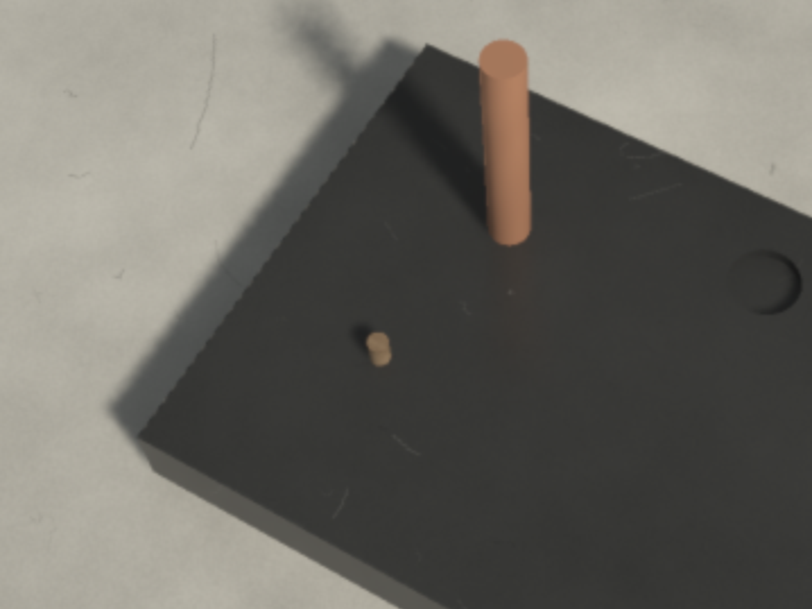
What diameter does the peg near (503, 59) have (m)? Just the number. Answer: 0.009
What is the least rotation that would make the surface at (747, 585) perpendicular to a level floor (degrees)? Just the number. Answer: 90
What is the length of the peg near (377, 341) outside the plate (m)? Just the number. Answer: 0.006
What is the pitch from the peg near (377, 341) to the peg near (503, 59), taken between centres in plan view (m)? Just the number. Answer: 0.041
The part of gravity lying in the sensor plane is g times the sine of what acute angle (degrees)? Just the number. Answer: 29
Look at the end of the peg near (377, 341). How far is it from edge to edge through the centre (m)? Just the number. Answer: 0.004
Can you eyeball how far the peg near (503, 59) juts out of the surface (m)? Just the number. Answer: 0.061
